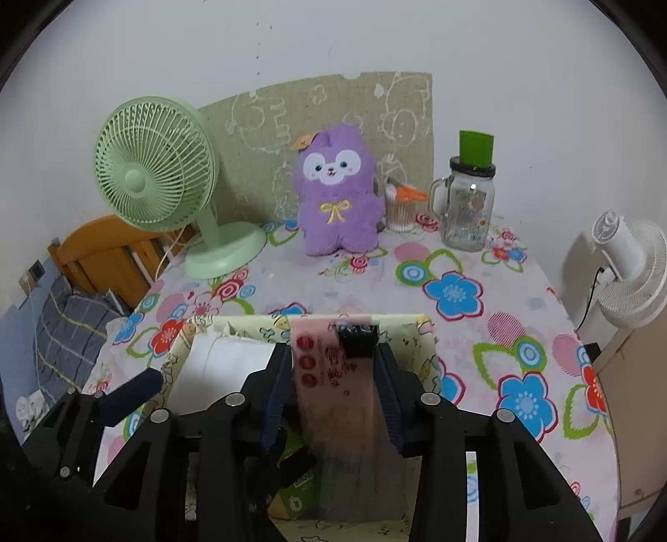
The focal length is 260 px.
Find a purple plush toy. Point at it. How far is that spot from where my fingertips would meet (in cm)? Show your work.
Where the fingertips would meet: at (333, 356), depth ≈ 12.9 cm
Purple plush toy: at (341, 211), depth ≈ 36.9 cm
Forward = object depth - fingertip depth = 36.9 - 12.9 = 24.0 cm
Right of the fingertips ≈ 1.3 cm
Down from the fingertips ≈ -14.6 cm
Total distance = √(forward² + right² + down²) = √(24.0² + 1.3² + (-14.6)²) = 28.1 cm
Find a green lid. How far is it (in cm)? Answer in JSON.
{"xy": [475, 145], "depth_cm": 27.0}
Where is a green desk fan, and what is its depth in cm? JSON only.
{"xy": [156, 155], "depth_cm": 23.2}
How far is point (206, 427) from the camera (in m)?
0.062
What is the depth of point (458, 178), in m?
0.314
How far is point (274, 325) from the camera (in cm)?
18.6
